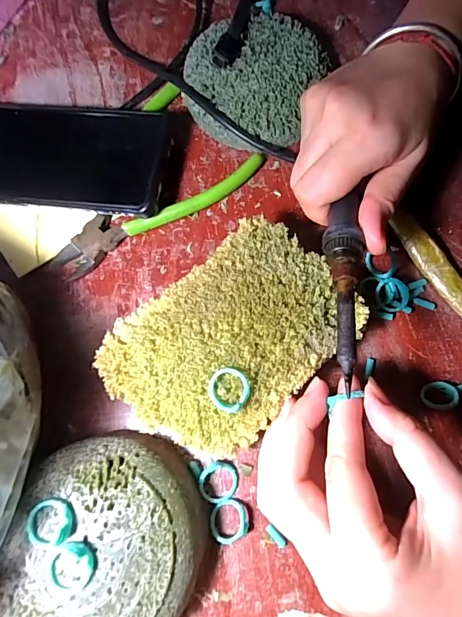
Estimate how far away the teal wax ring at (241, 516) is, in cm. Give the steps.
Edge pixels: (229, 498), (229, 545)
Physical span ≈ 2.7 cm
Span in the image = 545 - 498 = 47 px
Focal length ≈ 400 px
Depth = focal length * physical span / span in the image = 400 * 2.7 / 47 = 23.0 cm
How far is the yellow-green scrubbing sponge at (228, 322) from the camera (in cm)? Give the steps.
Edge pixels: (318, 253), (148, 432)
Physical span ≈ 14.5 cm
Span in the image = sqrt((318 - 148)^2 + (432 - 253)^2) = 247 px
Depth = focal length * physical span / span in the image = 400 * 14.5 / 247 = 23.5 cm
